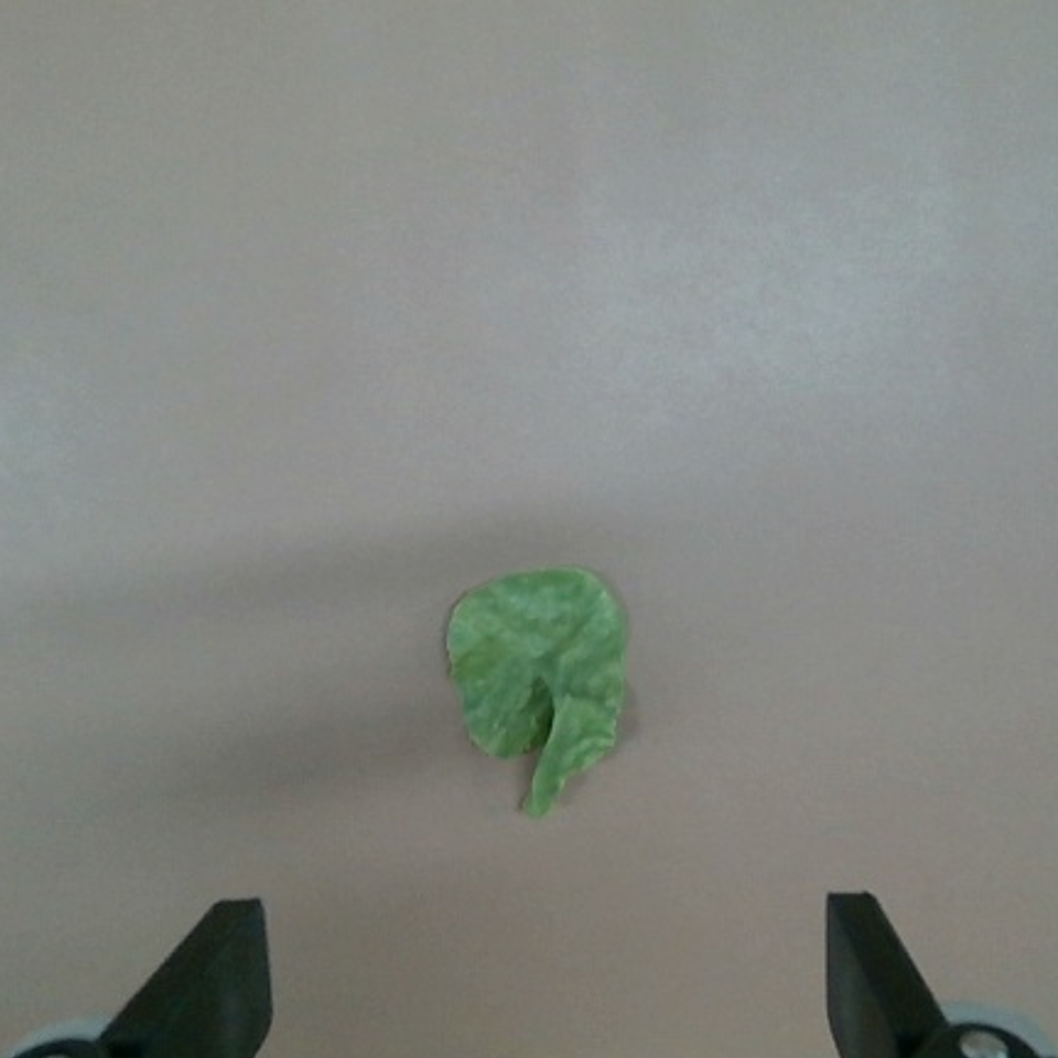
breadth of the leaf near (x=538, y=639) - 9.4 centimeters
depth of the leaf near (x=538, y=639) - 54.2 centimeters
